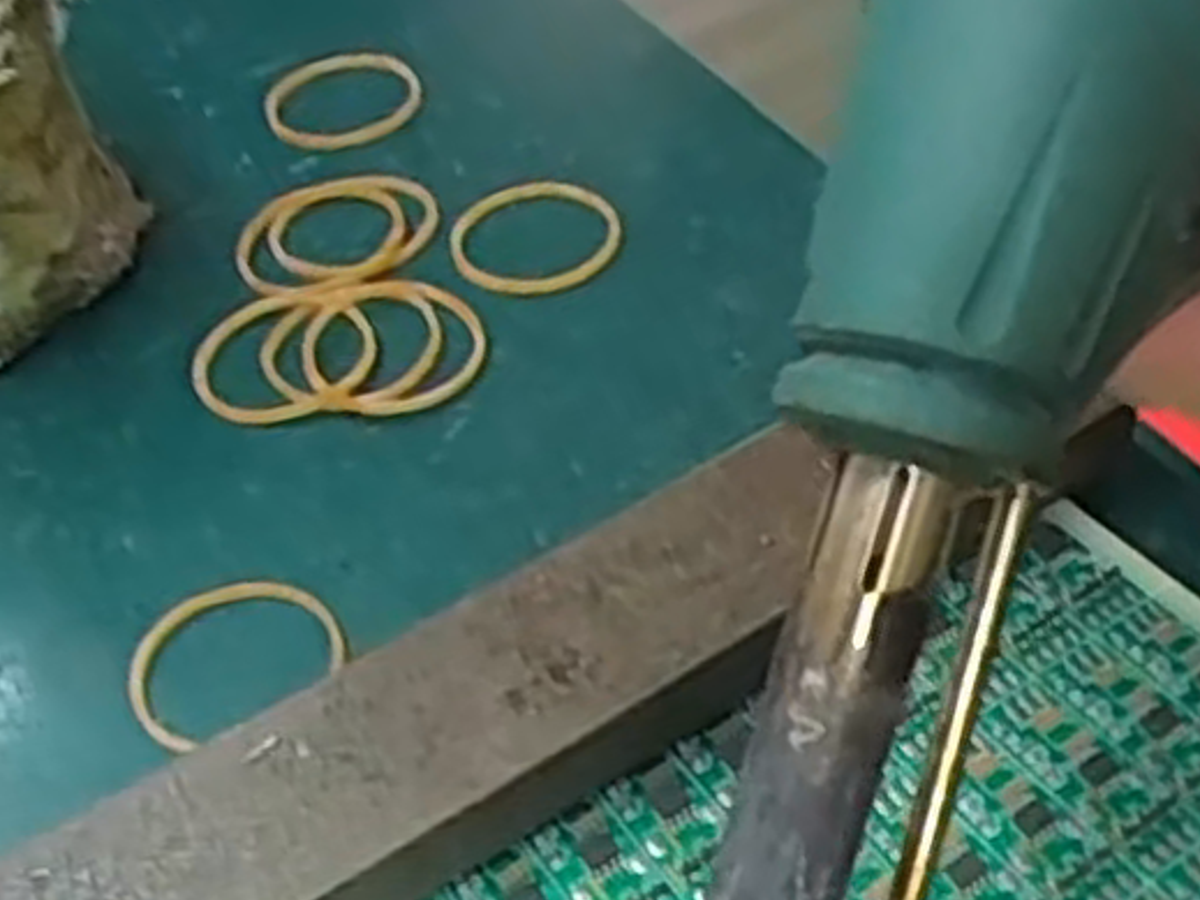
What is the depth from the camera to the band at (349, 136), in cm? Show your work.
Edge pixels: (265, 122), (422, 83)
Physical span across the line of sight ≈ 3.5 cm
Apparent span = √((422 − 265)² + (122 − 83)²) = 162 px
Focal length ≈ 1570 px
Distance = focal length × physical span ÷ apparent span = 1570 × 3.5 ÷ 162 = 33.9 cm
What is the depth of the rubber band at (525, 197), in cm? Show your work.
Edge pixels: (449, 253), (623, 224)
Physical span across the line of sight ≈ 3.4 cm
Apparent span = √((623 − 449)² + (253 − 224)²) = 176 px
Distance = focal length × physical span ÷ apparent span = 1570 × 3.4 ÷ 176 = 30.3 cm
